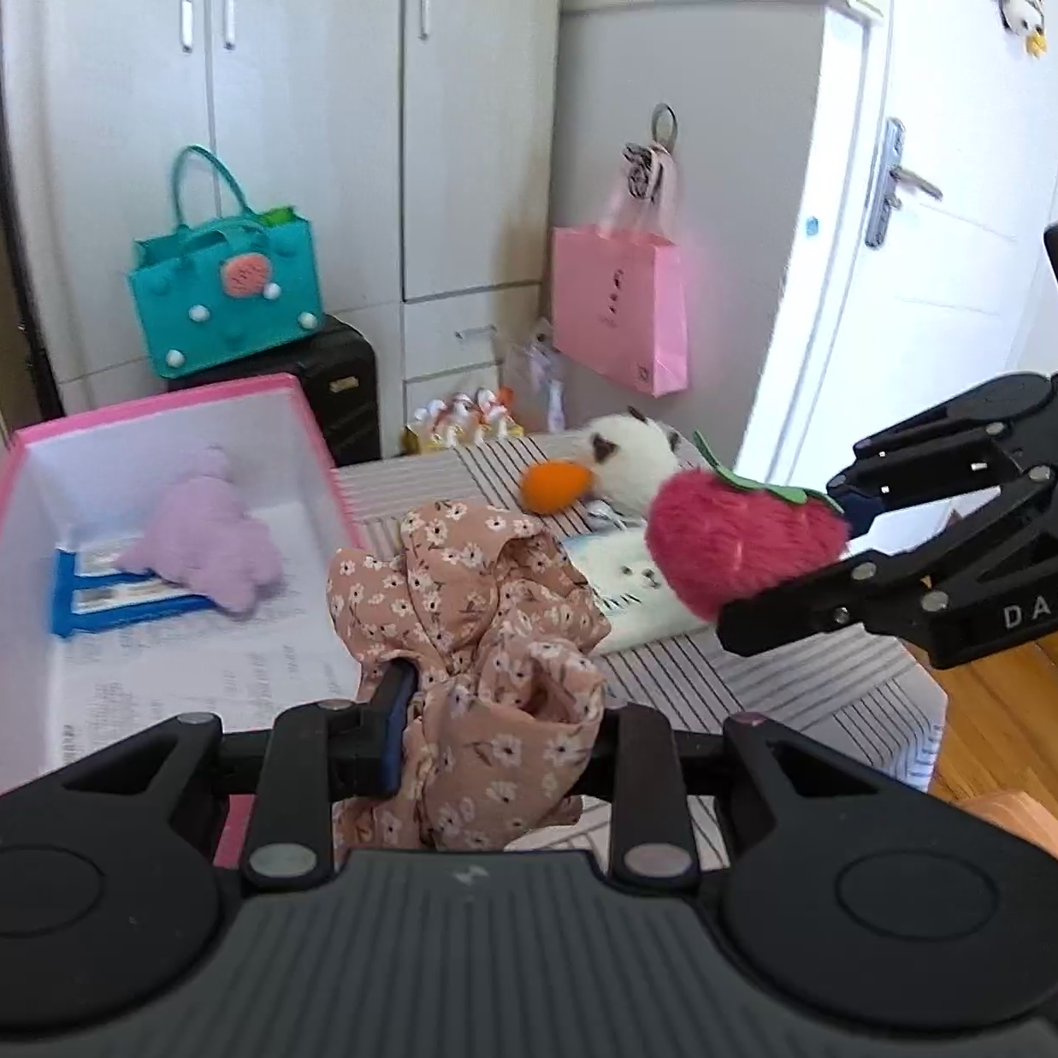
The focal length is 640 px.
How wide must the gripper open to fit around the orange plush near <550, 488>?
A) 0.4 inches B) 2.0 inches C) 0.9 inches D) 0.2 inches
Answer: B
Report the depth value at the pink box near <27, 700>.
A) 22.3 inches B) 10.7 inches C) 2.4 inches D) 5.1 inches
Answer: B
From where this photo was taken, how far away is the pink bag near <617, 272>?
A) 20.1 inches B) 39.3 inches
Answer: B
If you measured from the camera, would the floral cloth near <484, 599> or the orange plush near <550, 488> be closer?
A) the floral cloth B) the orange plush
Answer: A
